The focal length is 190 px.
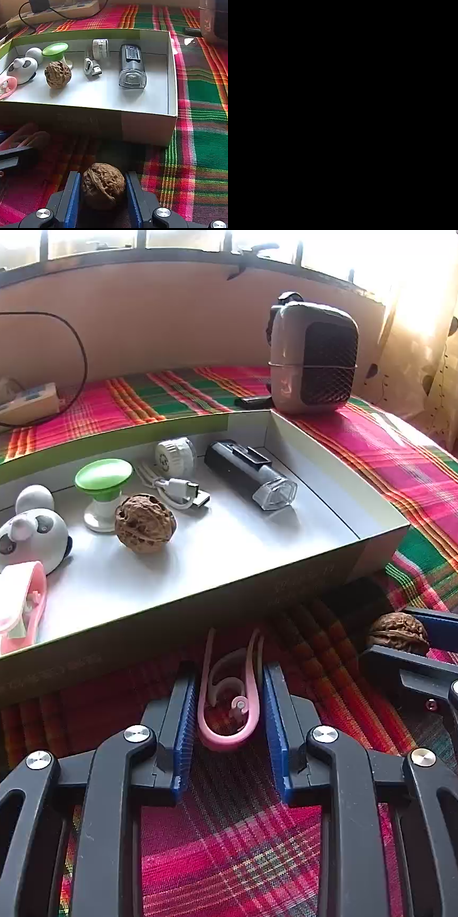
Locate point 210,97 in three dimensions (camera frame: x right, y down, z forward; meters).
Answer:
(0.102, -0.019, 0.181)

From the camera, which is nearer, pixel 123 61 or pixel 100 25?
pixel 123 61

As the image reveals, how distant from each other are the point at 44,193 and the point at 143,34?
8.18 inches

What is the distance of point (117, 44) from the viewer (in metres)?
0.240

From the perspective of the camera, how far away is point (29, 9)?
0.504 metres

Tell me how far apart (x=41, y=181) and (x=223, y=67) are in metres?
0.251

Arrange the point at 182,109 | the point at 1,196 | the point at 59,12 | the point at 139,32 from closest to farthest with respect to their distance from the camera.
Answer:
1. the point at 1,196
2. the point at 182,109
3. the point at 139,32
4. the point at 59,12

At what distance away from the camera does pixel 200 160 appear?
0.130m

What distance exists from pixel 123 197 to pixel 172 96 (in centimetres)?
8.8

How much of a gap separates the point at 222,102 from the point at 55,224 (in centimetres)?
18.6

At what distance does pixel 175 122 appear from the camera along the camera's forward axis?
4.77 inches

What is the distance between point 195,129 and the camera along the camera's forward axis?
153mm

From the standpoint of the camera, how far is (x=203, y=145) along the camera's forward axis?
14.1 centimetres

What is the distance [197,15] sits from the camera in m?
0.390

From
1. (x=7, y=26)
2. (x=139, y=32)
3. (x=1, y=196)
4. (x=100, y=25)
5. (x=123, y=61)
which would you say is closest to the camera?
(x=1, y=196)

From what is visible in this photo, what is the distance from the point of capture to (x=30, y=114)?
148 millimetres

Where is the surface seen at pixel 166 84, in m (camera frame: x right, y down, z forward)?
(0.056, -0.032, 0.195)

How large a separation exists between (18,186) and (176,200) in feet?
0.388

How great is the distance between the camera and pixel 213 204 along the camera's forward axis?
0.351 feet

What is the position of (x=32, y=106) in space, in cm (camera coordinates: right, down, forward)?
(-6.4, -0.7, 13.9)

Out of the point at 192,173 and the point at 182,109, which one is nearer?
the point at 192,173

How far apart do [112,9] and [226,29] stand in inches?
11.83

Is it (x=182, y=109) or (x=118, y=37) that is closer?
(x=182, y=109)
